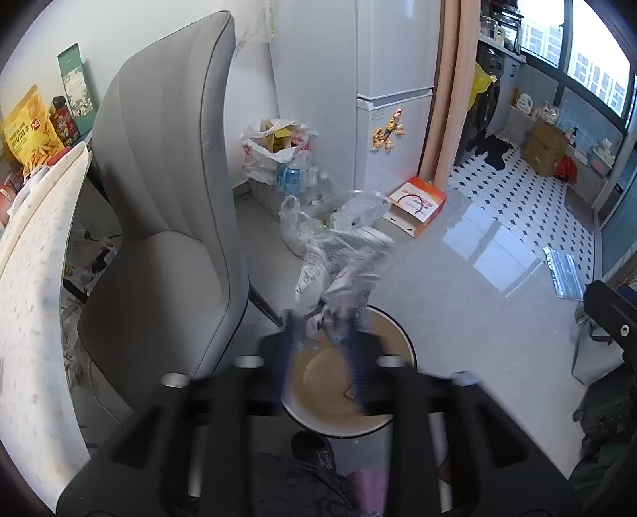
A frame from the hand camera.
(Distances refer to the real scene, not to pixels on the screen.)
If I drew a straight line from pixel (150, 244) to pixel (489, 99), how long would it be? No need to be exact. 187cm
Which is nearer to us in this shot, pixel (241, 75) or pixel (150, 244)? pixel (150, 244)
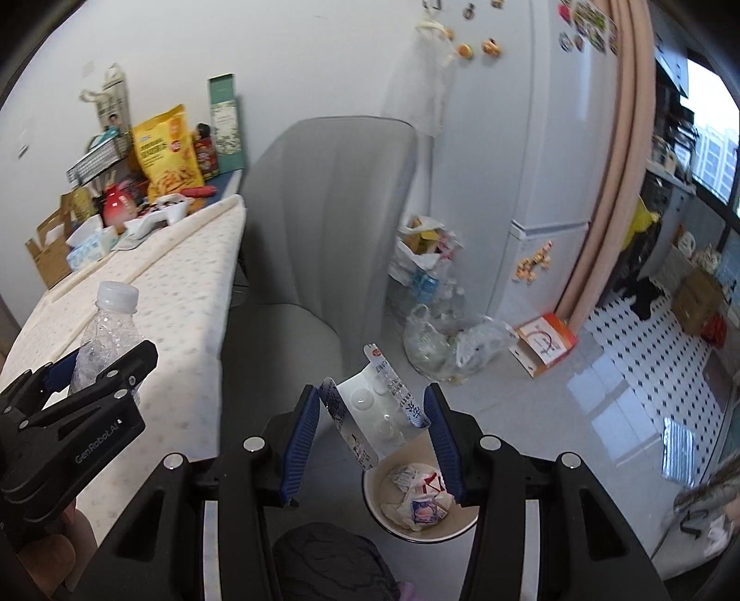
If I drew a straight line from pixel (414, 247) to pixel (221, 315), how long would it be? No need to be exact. 92cm
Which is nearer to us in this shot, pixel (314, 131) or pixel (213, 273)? pixel (213, 273)
